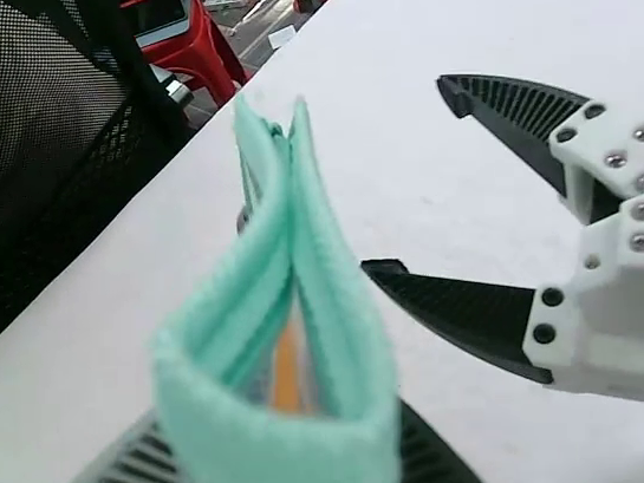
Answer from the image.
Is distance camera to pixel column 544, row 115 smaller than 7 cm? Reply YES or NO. NO.
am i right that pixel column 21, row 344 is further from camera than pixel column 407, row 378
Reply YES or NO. YES.
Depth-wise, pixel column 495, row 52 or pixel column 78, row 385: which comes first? pixel column 78, row 385
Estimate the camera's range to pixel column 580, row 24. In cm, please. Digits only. 46.3
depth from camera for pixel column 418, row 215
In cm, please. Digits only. 40.1
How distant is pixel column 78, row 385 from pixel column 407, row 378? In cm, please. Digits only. 24.4
